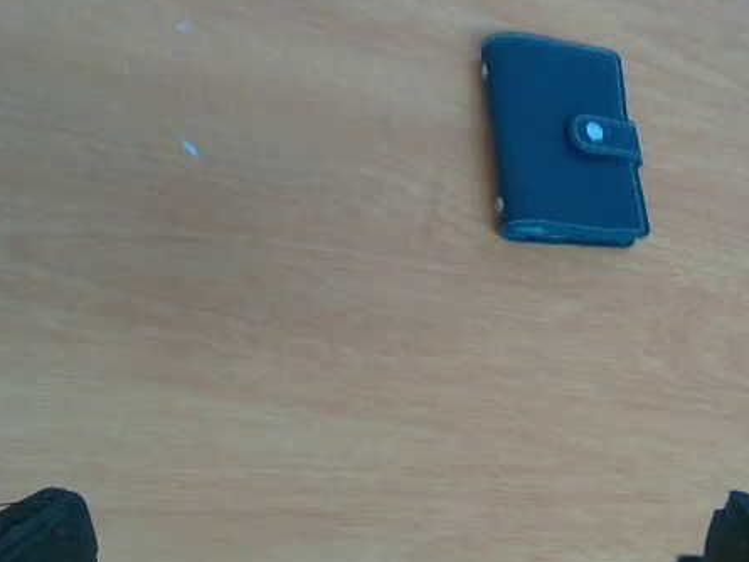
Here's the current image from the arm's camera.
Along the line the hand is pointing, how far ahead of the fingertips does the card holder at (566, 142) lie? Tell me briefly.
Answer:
It's 0.245 m.
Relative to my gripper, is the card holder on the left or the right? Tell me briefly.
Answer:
For the card holder, it's right.
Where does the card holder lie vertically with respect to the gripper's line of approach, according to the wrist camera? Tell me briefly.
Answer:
About 0.002 m up.
